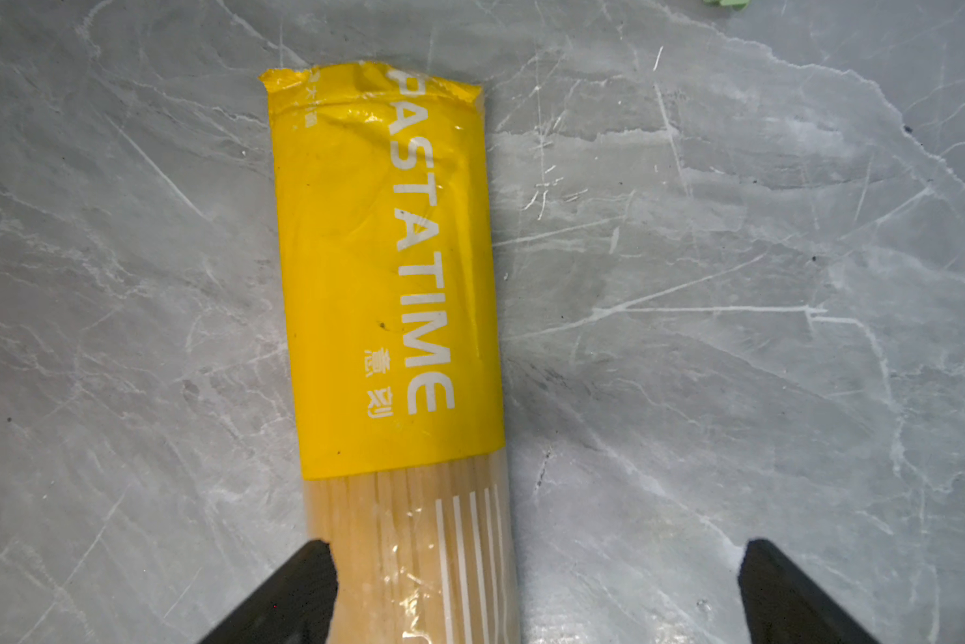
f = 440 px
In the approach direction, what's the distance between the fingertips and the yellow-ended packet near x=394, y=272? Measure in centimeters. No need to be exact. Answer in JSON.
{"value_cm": 8}
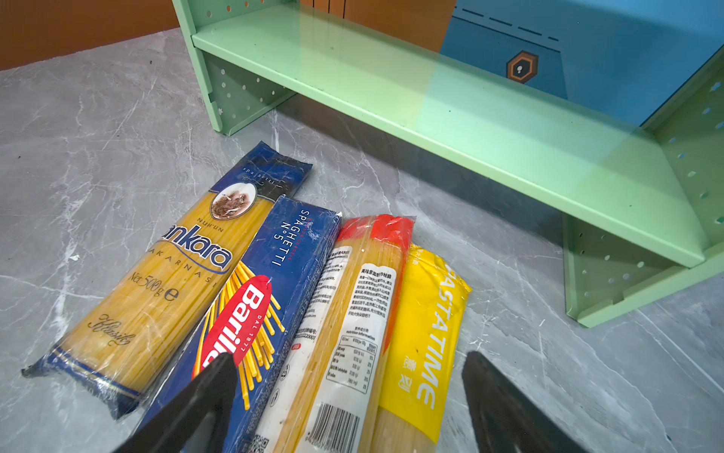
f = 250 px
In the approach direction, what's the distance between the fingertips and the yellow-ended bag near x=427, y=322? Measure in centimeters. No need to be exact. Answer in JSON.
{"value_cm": 10}
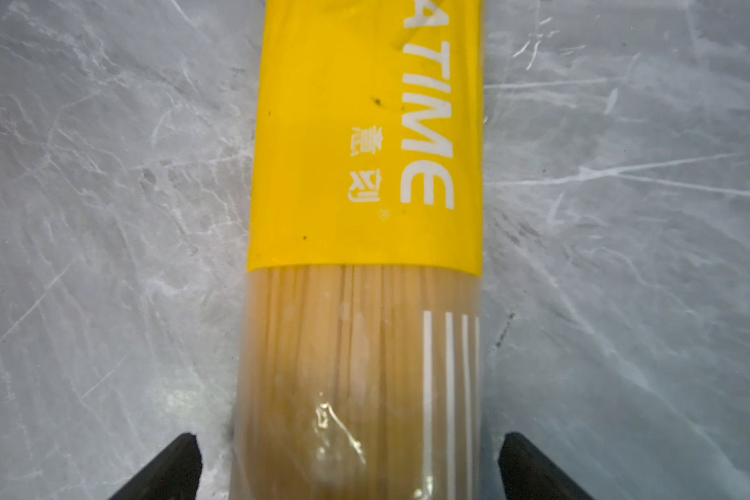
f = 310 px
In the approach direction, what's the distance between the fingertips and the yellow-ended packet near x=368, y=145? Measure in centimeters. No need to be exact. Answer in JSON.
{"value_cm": 3}
